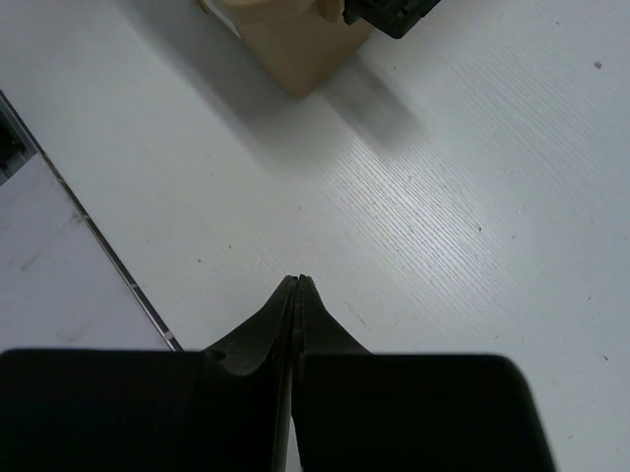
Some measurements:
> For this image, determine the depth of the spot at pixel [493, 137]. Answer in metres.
0.362 meters
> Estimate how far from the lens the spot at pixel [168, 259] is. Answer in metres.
0.395 meters
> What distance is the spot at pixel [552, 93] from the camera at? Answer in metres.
0.358 meters
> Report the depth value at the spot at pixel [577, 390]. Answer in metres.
0.329 meters
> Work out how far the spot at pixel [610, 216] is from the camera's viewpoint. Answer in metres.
0.340 meters
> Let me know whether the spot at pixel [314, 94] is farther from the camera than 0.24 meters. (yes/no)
yes
